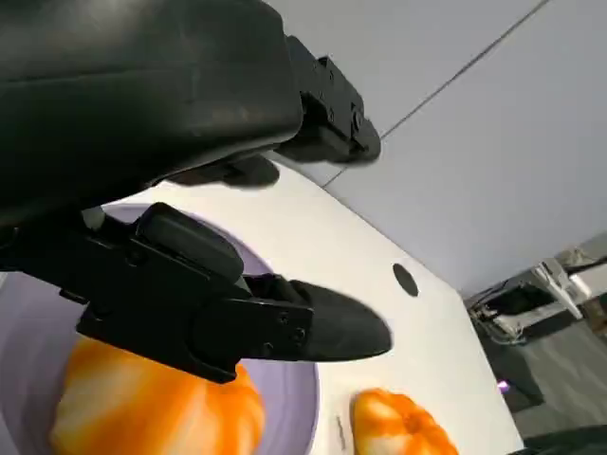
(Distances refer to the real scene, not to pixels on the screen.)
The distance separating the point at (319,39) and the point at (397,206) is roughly 24.5 cm.
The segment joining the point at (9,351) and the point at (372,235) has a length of 44.7 cm.
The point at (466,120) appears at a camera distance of 43.2 cm.
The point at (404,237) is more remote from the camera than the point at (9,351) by 38.8 cm.
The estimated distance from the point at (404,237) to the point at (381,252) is 5.2 cm.
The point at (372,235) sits 55.2 cm from the camera.
